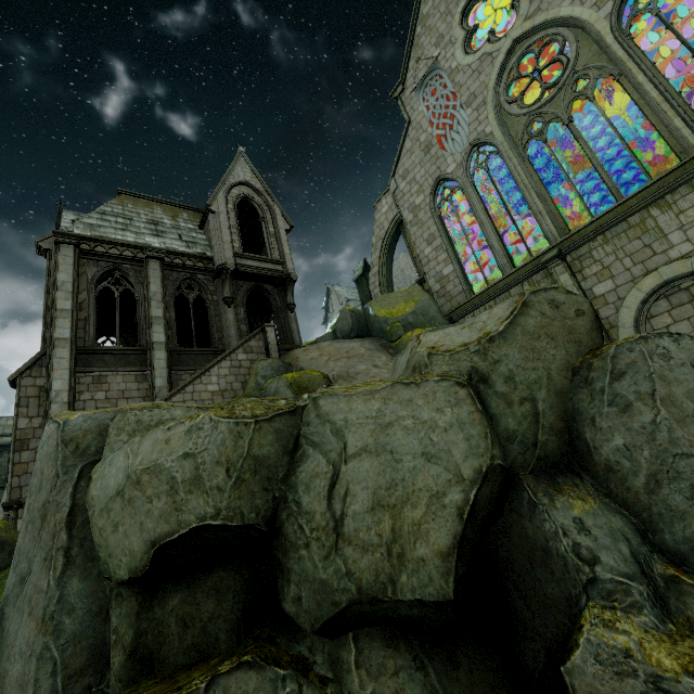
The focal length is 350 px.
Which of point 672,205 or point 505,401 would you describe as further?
point 672,205

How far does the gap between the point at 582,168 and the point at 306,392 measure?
3636 cm

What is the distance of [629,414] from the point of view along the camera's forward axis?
298cm

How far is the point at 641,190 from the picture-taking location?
11117 mm

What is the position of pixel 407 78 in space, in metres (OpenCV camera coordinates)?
(3.50, -15.59, 20.16)

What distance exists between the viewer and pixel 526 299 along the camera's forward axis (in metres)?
3.74

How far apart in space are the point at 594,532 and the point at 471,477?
1007 mm

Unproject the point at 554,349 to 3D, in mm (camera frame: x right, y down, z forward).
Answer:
(2151, 28, 3594)

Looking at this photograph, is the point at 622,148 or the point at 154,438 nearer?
the point at 154,438

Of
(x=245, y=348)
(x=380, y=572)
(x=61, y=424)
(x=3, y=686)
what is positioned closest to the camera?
(x=380, y=572)

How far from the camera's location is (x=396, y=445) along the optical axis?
3180mm

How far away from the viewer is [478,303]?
1577 centimetres

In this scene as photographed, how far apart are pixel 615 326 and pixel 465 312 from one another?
585 cm

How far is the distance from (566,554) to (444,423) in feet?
4.38

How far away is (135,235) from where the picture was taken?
1772 centimetres

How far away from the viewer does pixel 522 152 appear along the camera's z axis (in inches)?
584

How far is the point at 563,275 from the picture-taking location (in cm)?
1288

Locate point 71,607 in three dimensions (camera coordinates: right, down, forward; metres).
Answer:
(-3.32, 3.14, 4.17)

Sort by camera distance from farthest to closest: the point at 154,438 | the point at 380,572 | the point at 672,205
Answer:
1. the point at 672,205
2. the point at 154,438
3. the point at 380,572

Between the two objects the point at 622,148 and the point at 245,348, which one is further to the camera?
the point at 622,148

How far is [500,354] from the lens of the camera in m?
3.57

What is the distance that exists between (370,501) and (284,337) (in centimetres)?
1758

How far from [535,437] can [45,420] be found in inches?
604
